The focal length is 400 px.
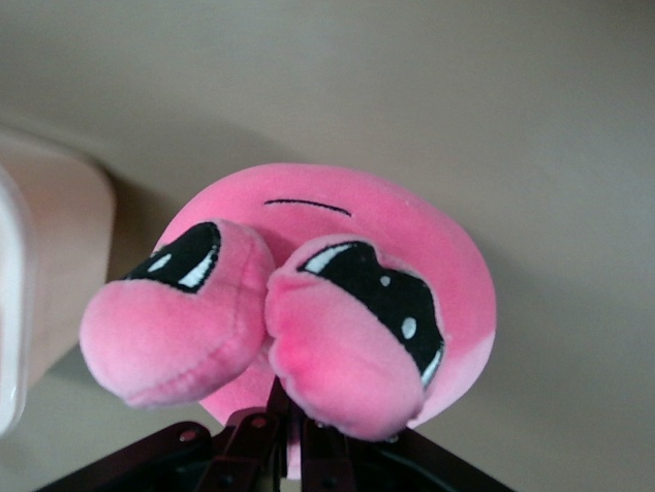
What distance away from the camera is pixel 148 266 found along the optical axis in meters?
0.11

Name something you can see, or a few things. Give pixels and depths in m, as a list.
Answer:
- box (49,267): 0.284 m
- plush (338,299): 0.108 m

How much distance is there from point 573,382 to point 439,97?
0.30m

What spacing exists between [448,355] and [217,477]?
0.11 meters

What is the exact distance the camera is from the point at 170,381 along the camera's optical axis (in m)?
0.10

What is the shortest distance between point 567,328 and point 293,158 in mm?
301

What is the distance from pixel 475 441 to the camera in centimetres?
42.2

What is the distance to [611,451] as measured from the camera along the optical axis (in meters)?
0.41

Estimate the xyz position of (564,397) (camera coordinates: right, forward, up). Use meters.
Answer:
(0.238, 0.395, -0.152)

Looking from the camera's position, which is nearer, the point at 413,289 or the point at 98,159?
the point at 413,289

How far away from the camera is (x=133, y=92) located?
351 mm

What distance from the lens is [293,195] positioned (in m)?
0.17

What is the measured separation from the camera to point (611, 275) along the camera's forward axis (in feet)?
1.16

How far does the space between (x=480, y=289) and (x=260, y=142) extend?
241mm

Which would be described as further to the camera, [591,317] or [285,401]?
[591,317]

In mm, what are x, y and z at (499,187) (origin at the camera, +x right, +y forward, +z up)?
(148, 342, 50)

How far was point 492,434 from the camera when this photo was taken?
0.42 metres

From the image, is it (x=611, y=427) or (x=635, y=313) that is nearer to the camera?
(x=635, y=313)
